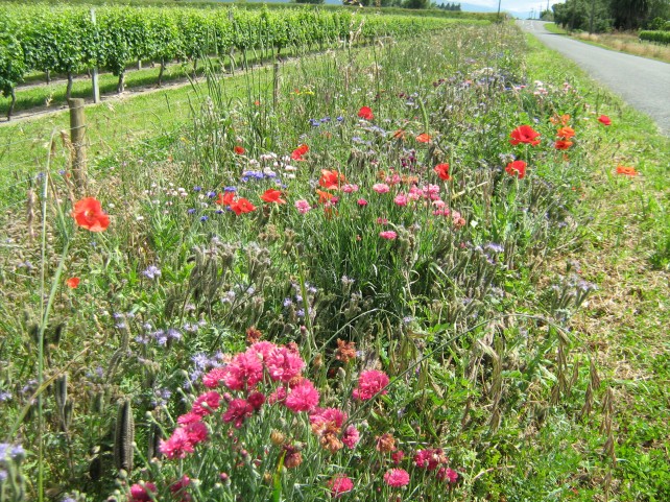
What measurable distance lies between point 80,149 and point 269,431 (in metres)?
2.43

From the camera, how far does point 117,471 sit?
1351 mm

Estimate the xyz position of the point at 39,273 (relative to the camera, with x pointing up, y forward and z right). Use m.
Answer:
(-0.11, 2.45, -1.41)

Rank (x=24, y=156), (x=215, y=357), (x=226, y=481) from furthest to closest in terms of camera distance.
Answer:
(x=24, y=156) > (x=215, y=357) > (x=226, y=481)

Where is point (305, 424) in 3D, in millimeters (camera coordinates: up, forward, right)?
(-414, 1229, -71)

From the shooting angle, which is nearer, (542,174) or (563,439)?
(563,439)

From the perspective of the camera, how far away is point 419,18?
40.1 m

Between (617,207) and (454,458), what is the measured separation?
3040mm

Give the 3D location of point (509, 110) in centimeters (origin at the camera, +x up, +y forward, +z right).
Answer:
(132, 483, 164)

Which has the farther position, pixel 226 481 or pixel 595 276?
pixel 595 276

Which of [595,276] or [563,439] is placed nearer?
[563,439]

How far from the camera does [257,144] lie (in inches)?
158

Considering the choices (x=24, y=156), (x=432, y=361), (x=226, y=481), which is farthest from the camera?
(x=24, y=156)

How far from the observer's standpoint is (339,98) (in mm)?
4891

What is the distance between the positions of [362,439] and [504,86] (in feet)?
17.7

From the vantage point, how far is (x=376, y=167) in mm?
2824

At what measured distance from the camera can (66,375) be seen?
122cm

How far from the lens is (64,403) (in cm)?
129

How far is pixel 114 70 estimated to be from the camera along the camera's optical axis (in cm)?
1577

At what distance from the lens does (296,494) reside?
4.24 feet

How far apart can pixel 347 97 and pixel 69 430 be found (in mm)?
3963

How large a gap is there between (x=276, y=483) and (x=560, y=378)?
703 millimetres

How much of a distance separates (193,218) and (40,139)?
0.86 m
